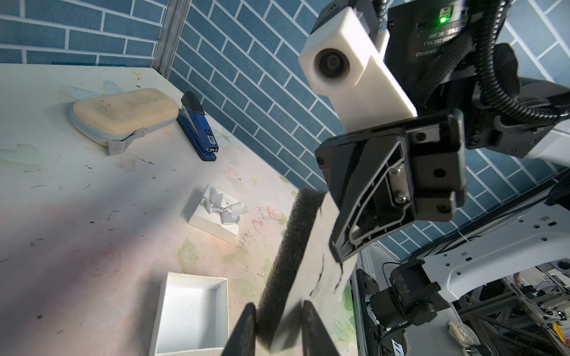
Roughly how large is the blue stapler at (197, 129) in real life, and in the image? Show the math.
Real size ≈ 15.0 cm
Edge pixels: (182, 98), (212, 161)
Size in the image = sqrt((212 - 182)^2 + (161 - 98)^2) = 70 px
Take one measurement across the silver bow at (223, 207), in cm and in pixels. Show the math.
Real size ≈ 7.1 cm
Edge pixels: (202, 196), (240, 217)
Size in the image = sqrt((240 - 202)^2 + (217 - 196)^2) = 43 px
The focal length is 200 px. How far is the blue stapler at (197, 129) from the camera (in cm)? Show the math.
Distance = focal length * real size / size in the image = 200 * 15.0 / 70 = 42.9 cm
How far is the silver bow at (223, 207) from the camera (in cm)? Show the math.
Distance = focal length * real size / size in the image = 200 * 7.1 / 43 = 33.0 cm
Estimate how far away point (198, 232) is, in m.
0.31
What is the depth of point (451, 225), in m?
0.63
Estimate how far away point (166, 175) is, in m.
0.34
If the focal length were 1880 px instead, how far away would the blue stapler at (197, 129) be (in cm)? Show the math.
Distance = focal length * real size / size in the image = 1880 * 15.0 / 70 = 402.9 cm
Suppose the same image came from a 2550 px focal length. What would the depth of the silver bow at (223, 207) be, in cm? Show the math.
Distance = focal length * real size / size in the image = 2550 * 7.1 / 43 = 421.0 cm
